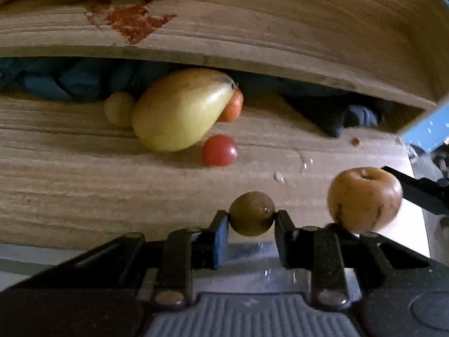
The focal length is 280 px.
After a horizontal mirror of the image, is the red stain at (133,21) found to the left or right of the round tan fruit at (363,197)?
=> right
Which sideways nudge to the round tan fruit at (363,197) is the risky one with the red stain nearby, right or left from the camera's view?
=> left
